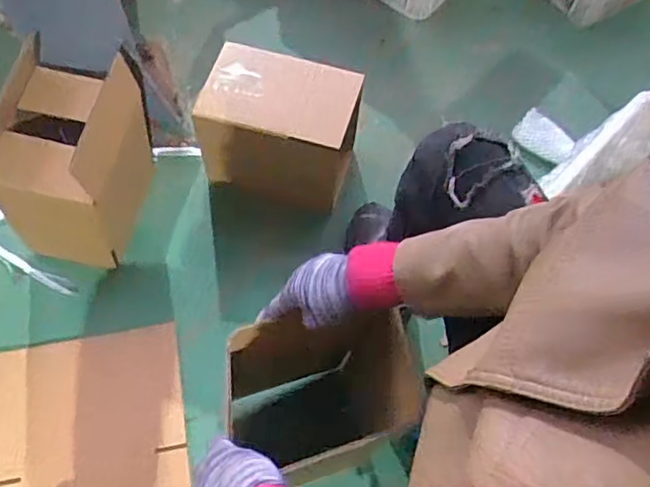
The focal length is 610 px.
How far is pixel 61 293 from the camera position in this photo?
1004 mm

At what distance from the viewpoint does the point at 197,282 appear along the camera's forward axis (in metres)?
1.049

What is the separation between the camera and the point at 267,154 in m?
1.047

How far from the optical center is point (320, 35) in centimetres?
130.9

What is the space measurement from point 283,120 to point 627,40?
2.991 ft

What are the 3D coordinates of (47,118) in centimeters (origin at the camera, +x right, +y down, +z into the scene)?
(-39.5, -17.8, 87.2)

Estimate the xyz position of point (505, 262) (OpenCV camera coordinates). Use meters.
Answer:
(0.152, 0.016, 0.515)

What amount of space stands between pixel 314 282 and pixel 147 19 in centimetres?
94.4

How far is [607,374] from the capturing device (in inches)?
9.74

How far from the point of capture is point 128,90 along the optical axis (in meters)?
0.916

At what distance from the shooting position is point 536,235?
0.497m

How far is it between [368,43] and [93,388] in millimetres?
895

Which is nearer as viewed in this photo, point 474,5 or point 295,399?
point 295,399

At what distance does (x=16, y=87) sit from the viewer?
0.839m

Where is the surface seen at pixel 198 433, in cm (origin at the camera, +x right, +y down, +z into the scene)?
(-18.7, 28.2, 90.5)

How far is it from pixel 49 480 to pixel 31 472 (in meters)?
0.028

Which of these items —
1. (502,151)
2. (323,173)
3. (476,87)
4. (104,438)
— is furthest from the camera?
(476,87)

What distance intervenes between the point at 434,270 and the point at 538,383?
281 millimetres

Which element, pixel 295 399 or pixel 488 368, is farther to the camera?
pixel 295 399

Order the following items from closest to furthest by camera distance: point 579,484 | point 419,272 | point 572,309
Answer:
point 579,484, point 572,309, point 419,272

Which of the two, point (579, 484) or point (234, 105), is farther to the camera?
point (234, 105)

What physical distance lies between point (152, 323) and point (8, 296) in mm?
229

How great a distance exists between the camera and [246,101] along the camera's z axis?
0.941 meters
